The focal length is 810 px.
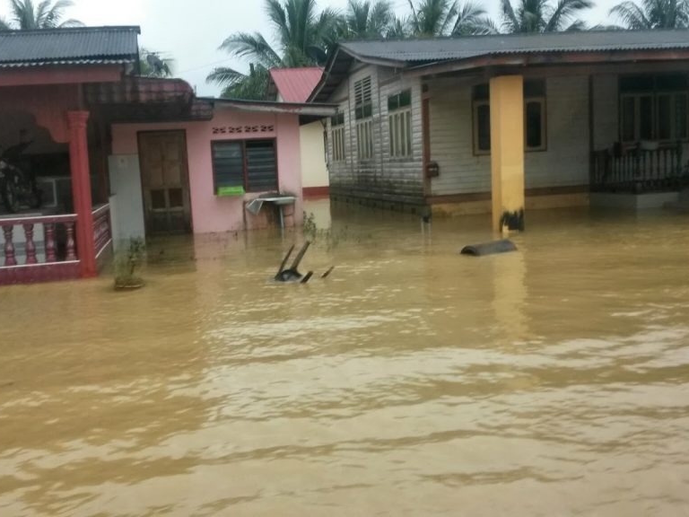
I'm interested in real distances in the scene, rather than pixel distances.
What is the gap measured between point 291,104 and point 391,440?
1138cm

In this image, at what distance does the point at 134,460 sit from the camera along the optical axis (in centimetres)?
399

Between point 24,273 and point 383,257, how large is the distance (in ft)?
15.1

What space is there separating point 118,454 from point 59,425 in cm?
66

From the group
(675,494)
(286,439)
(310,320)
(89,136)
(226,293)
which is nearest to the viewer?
(675,494)

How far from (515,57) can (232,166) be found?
574 cm

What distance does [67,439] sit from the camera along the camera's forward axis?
14.2 ft

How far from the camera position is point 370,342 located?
6.13 meters

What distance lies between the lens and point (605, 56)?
42.3 ft

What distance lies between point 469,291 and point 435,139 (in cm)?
969

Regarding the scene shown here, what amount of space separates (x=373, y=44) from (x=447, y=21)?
1655 centimetres

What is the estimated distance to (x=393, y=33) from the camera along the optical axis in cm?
3656

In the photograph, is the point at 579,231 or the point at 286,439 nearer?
the point at 286,439

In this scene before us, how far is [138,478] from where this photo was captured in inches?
149

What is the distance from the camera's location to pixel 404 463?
3.83 m

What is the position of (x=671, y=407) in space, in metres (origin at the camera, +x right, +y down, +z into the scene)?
(1.76, 0.80, 4.43)

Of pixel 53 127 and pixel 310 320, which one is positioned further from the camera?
pixel 53 127

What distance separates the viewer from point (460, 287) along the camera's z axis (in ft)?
27.1

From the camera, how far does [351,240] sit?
1325 centimetres

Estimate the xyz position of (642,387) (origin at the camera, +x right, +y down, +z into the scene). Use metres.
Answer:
(1.74, 0.75, 4.78)

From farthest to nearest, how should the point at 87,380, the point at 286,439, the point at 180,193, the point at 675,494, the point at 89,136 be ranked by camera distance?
1. the point at 180,193
2. the point at 89,136
3. the point at 87,380
4. the point at 286,439
5. the point at 675,494

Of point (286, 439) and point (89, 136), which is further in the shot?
point (89, 136)

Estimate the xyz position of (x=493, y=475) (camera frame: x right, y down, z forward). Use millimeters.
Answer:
(670, 972, 3661)
